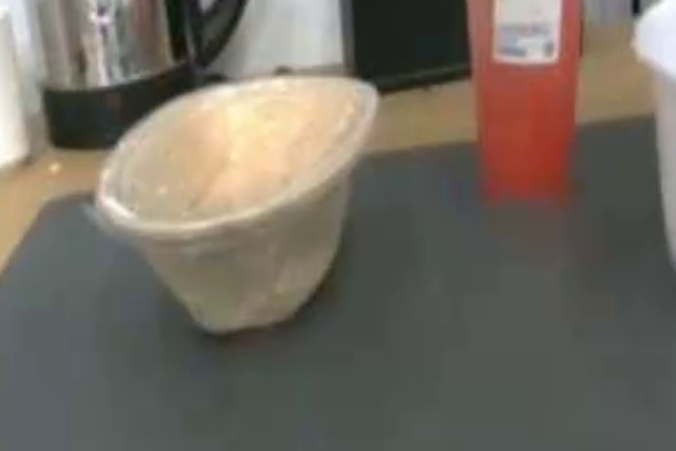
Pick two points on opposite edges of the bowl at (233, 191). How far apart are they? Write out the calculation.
Actual size ≈ 13.3 cm
Edges: (110, 155), (342, 223)
Size in the image = √((342 - 110)² + (223 - 155)²) = 242 px
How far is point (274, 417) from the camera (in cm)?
40.4
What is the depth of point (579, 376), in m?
0.392
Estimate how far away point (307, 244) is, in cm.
44.0
